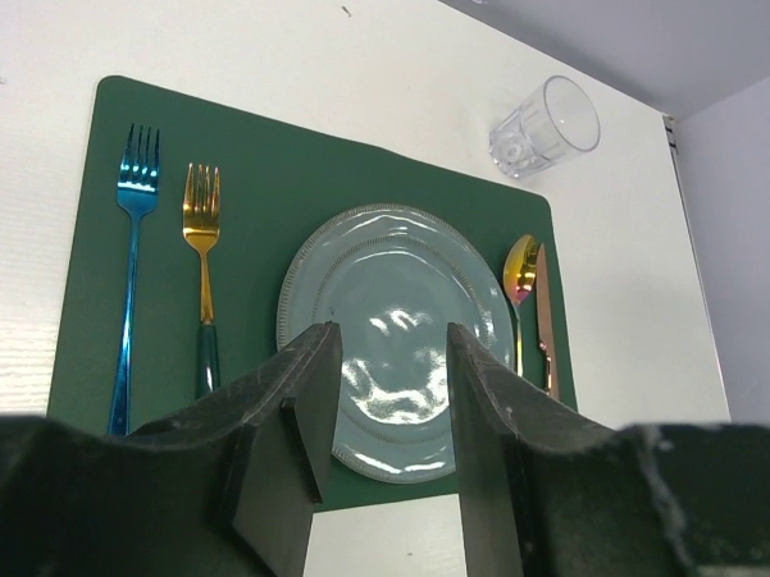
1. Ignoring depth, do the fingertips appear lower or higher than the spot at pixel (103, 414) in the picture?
Higher.
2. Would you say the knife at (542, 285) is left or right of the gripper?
Right.
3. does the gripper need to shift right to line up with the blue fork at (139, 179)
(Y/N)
N.
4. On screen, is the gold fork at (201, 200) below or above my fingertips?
Above.
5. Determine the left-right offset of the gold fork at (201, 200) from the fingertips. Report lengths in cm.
14.5 centimetres to the left.
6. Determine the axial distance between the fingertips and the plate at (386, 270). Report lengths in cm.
18.4 centimetres.
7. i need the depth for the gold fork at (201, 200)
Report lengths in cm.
35.1 centimetres.
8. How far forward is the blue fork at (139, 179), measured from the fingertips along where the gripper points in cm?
17.4 centimetres.
